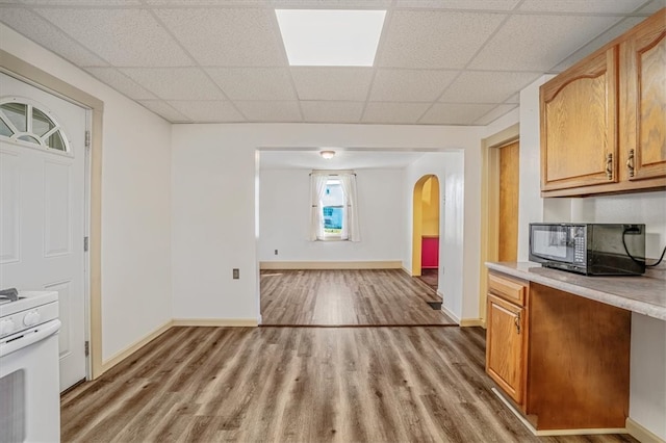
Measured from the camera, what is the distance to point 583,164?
5.75 ft

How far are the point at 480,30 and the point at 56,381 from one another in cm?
282

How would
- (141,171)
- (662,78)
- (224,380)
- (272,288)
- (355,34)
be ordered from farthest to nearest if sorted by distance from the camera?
(272,288)
(141,171)
(224,380)
(355,34)
(662,78)

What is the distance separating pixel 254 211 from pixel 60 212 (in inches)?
68.0

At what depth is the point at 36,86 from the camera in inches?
75.2

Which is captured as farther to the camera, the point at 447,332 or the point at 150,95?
the point at 447,332

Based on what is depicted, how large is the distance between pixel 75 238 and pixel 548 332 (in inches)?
127

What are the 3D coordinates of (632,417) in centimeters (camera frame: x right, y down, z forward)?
(175, 115, 175)

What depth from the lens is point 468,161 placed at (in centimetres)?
348

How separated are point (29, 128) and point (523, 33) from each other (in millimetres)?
3059

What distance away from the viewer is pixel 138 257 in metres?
2.88

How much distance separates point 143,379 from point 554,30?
3658 mm

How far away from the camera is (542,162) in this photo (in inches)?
82.2

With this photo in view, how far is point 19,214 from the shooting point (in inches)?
70.6

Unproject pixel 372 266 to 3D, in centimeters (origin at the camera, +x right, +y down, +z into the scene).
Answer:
(95, 110, 726)

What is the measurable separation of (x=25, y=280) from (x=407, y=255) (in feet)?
20.1

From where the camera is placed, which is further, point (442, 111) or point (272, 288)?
point (272, 288)

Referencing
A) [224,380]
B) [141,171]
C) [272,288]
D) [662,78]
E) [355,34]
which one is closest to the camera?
[662,78]

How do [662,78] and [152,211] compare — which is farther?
[152,211]

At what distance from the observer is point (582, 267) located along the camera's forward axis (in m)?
1.59

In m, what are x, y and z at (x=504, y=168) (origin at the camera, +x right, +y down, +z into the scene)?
(1.91, -0.59, 3.34)

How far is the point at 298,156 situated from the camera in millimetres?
5602

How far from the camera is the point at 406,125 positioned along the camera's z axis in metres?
3.44
